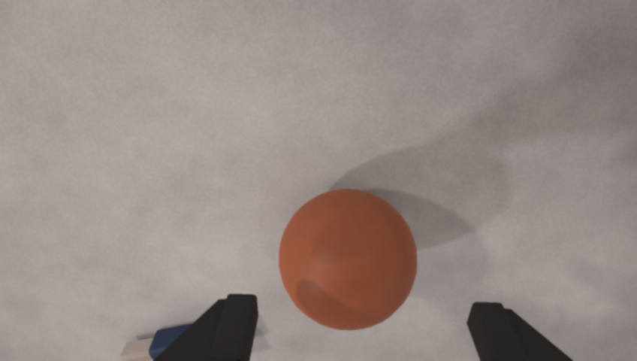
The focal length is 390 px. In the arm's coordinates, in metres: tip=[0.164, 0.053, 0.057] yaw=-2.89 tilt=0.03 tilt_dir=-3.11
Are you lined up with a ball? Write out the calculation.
Ball: at (348, 259)
Where the gripper would land: (358, 271)
Error right in the picture ~ -0.004 m
Error up in the picture ~ 0.002 m
Picture right, in the arm's axes = (cos(yaw), sin(yaw)) = (cos(-2.89), sin(-2.89)) = (-0.969, -0.249)
Picture up, in the arm's axes = (-sin(yaw), cos(yaw)) = (0.249, -0.969)
Move = error right * picture right + error up * picture up = -0.004 * (-0.969, -0.249) + 0.002 * (0.249, -0.969) = (0.004, -0.001) m
New position = tip + move = (0.164, 0.053) + (0.004, -0.001) = (0.168, 0.052) m
Length of the move = sqrt(0.004**2 + (-0.001)**2) = 0.004 m
Lined up (within 0.02 m)? 0.004 < 0.02, so yes
